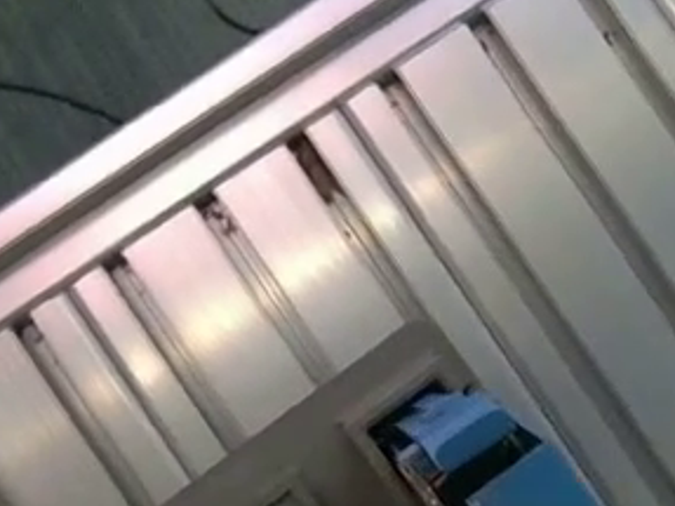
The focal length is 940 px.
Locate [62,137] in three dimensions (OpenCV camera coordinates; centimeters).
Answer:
(-34.8, -14.4, 120.9)

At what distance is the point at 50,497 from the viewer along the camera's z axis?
33.2 centimetres

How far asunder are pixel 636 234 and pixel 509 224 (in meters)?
0.047

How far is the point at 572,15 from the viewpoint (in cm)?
35.2

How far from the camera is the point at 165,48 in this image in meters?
1.225

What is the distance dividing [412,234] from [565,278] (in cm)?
5.8

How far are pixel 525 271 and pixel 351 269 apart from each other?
6.4 cm

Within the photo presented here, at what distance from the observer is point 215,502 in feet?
1.055

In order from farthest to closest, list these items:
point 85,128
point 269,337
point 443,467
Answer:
point 85,128 > point 269,337 > point 443,467

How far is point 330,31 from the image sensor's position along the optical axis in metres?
0.351

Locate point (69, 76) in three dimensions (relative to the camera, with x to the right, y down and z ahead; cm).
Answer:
(-34.0, -22.2, 121.9)

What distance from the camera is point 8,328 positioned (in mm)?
344

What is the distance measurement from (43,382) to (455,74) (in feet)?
0.616

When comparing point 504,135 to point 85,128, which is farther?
point 85,128

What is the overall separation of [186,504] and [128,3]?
1016 mm

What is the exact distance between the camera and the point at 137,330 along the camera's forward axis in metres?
0.339

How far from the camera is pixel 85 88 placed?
121.8 centimetres

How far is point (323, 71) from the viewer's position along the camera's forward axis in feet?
1.150

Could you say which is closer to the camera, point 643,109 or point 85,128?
point 643,109

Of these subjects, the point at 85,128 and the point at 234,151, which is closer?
the point at 234,151

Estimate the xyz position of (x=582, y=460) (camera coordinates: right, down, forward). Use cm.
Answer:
(9.0, 7.6, 33.4)

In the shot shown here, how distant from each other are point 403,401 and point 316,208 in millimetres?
86

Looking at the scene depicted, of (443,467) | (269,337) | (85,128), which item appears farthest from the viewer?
(85,128)
